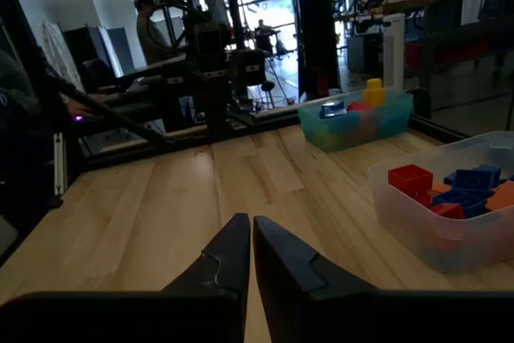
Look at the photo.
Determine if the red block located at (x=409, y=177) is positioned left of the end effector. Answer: no
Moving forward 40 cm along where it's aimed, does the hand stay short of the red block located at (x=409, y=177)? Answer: no
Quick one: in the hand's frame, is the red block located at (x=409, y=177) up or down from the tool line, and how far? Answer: down by 7.1 cm
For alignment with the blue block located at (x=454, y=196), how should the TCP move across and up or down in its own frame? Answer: right by 22.1 cm and down by 7.5 cm
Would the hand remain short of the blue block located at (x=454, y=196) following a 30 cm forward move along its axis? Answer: no
